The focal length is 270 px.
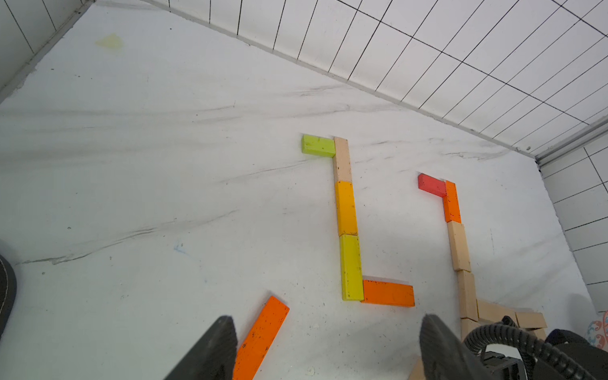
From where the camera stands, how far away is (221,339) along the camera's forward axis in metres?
0.088

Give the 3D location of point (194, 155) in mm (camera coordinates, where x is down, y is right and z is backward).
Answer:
(-49, -160, -408)

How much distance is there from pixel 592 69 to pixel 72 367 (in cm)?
97.5

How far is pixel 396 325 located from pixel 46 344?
40.7 centimetres

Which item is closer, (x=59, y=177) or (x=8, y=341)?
(x=8, y=341)

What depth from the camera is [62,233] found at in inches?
12.69

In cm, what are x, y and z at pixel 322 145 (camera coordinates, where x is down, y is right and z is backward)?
(-7.5, 3.5, -47.8)

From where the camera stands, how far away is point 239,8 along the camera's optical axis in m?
0.522

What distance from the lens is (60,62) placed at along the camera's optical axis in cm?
40.0

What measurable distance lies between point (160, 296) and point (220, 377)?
283 millimetres

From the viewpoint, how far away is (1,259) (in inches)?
11.36

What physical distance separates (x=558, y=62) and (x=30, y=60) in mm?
973

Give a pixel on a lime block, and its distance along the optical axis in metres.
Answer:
(317, 146), 0.473 metres

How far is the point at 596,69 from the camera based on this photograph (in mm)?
536

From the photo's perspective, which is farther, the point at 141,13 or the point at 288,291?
the point at 141,13

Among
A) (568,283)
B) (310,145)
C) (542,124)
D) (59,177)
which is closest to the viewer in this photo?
(59,177)

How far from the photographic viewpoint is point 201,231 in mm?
369

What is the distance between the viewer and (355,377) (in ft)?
1.174
